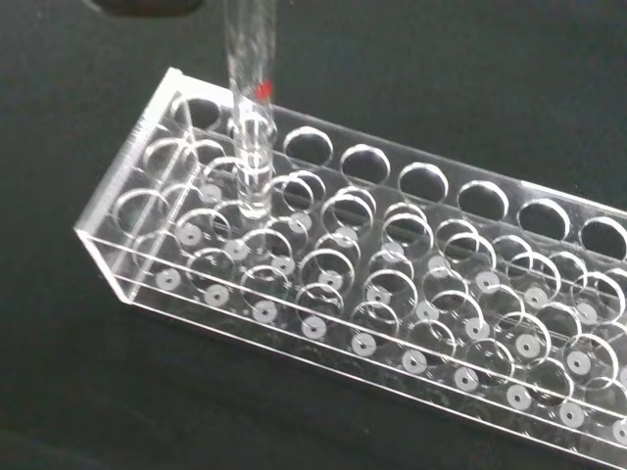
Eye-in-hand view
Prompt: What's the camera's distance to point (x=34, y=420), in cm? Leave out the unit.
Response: 25.3

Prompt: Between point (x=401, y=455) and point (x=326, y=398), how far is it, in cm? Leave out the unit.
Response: 4.0

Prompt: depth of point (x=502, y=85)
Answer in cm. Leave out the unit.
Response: 35.3

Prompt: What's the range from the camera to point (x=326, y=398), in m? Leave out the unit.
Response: 0.266

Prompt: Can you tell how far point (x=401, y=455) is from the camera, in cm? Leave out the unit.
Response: 25.8

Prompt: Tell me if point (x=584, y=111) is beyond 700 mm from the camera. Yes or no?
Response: No.

